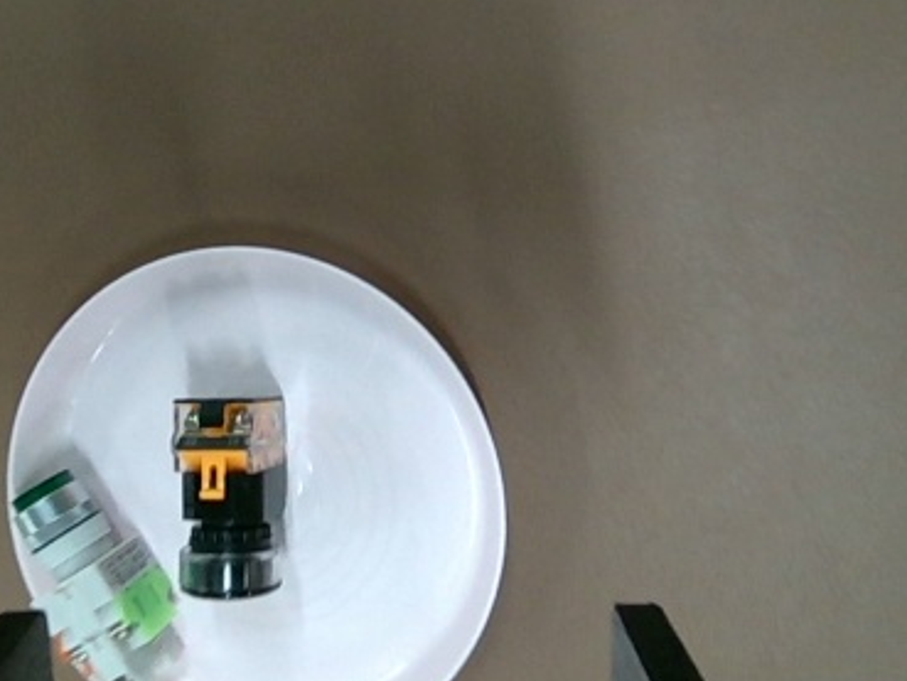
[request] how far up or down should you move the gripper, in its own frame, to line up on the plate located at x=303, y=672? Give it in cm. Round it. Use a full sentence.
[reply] The up/down offset of the plate located at x=303, y=672 from the tool axis, in the end effector's frame, is 11cm down.
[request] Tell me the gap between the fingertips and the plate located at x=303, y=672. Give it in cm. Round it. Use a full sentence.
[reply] The distance separating the plate located at x=303, y=672 from the fingertips is 20cm.
